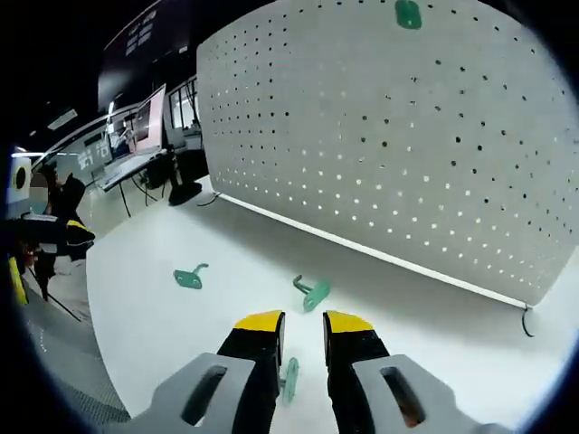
Prompt: Between the pale green hook located at (289, 381) and pixel (435, 295), which is further from where the shot was taken?
Response: pixel (435, 295)

Prompt: Between pixel (444, 315) and pixel (180, 278), which is further from where the shot was taken?
Response: pixel (180, 278)

Prompt: Between pixel (386, 154) and pixel (425, 108), which is further from where the shot was taken?
Response: pixel (386, 154)

Prompt: Estimate the distance from the camera to pixel (298, 319).
Response: 0.181 m

Prompt: How far is the pale green hook located at (289, 381) away from pixel (444, 315)?
Response: 0.187 m

